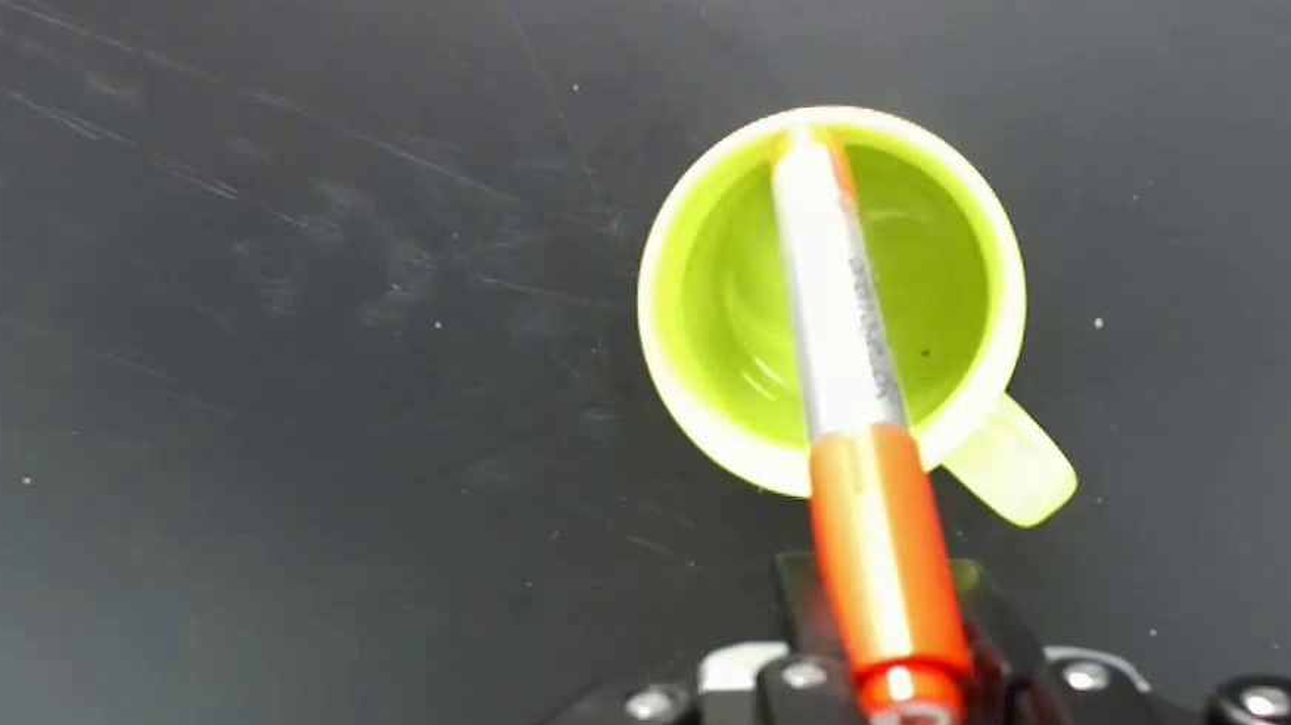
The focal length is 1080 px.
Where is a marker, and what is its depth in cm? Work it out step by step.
Position in the image: (839, 302)
Edges: (810, 449), (908, 425)
Span in pixels = √((908 - 810)² + (449 - 425)²) = 101 px
True span ≈ 1.6 cm
Depth = focal length · true span / span in pixels = 1080 · 1.6 / 101 = 17.1 cm
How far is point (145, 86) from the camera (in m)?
0.36
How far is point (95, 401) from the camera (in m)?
0.39
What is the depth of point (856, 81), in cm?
31.3
